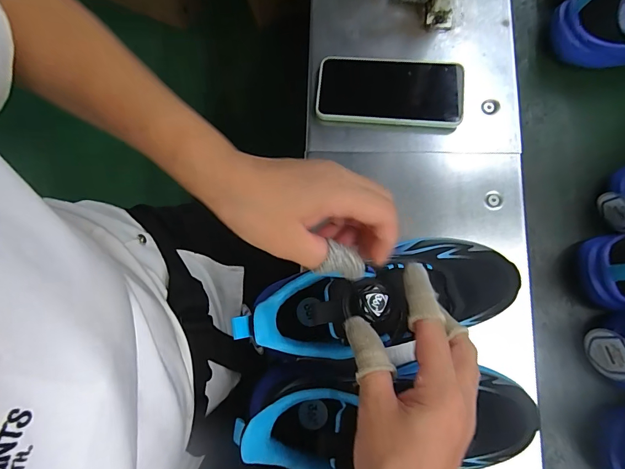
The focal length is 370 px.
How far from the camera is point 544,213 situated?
0.427m

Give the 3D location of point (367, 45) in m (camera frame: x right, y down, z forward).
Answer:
(0.065, -0.224, 0.445)

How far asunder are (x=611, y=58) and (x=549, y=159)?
13.3 centimetres

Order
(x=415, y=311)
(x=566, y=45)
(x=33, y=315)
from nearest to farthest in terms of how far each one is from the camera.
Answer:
(x=33, y=315) < (x=415, y=311) < (x=566, y=45)

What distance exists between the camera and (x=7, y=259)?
146 millimetres

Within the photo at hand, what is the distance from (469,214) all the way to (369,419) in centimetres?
26.6

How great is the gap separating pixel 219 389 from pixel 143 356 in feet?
0.410

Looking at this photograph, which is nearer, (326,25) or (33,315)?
(33,315)

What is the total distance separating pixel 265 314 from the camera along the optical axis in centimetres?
28.3

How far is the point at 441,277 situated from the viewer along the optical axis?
0.328 metres

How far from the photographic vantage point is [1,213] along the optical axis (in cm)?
15.1

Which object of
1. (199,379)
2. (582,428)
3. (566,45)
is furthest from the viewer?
(566,45)

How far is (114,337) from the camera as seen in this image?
0.613 ft

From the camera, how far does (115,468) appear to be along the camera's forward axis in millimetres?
180

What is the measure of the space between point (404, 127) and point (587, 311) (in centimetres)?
28.3

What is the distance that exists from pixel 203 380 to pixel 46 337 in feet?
0.629

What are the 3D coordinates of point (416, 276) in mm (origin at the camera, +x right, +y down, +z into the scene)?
(73, 30, 264)

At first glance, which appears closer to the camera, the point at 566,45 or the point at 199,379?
the point at 199,379

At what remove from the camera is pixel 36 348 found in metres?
0.156

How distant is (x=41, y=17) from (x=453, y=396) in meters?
0.316

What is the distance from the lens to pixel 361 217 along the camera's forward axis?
9.23 inches

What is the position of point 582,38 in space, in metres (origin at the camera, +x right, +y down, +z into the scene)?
(0.301, -0.219, 0.418)
